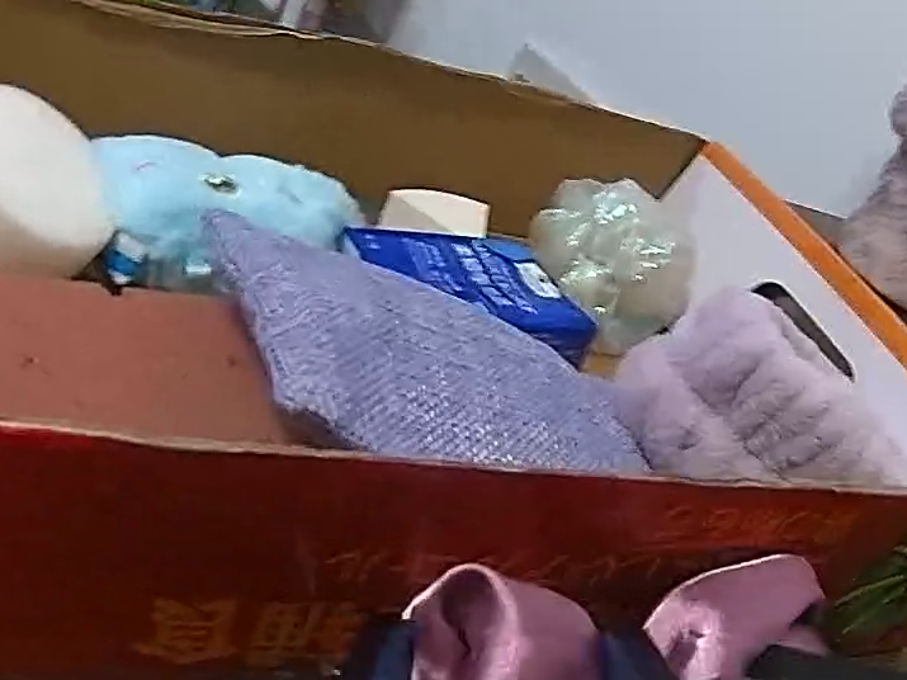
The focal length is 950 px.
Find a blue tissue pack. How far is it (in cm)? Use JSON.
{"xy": [500, 275], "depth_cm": 31.2}
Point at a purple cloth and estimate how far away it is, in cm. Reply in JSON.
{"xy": [365, 350], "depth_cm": 18.8}
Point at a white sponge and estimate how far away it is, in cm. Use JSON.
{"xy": [6, 184], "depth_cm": 21.3}
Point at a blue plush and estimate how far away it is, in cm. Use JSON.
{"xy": [161, 184], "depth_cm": 25.6}
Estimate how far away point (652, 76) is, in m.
1.178
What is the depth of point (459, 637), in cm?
14.8
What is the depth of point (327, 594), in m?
0.165
